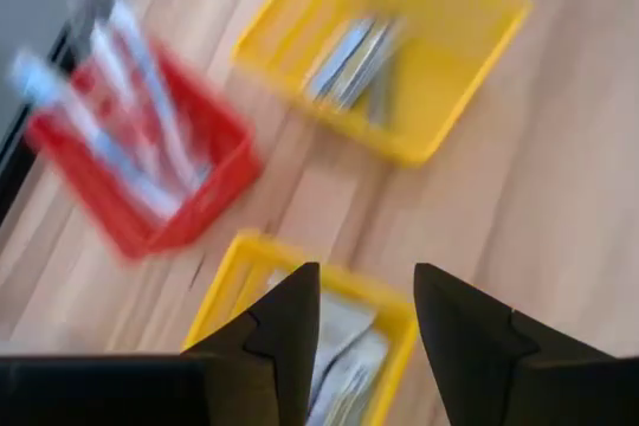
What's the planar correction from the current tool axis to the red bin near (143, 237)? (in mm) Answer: 134 millimeters left; 41 millimeters down
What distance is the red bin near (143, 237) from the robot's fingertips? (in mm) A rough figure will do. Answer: about 192 millimeters
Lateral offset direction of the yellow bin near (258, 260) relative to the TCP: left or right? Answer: left
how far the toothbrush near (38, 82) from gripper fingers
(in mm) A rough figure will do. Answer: about 286 millimeters
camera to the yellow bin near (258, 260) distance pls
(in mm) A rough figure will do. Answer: about 221 millimeters
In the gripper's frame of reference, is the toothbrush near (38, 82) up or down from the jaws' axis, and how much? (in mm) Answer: 53 millimeters up
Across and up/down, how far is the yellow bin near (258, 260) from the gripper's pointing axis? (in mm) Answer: 54 millimeters left; 44 millimeters down
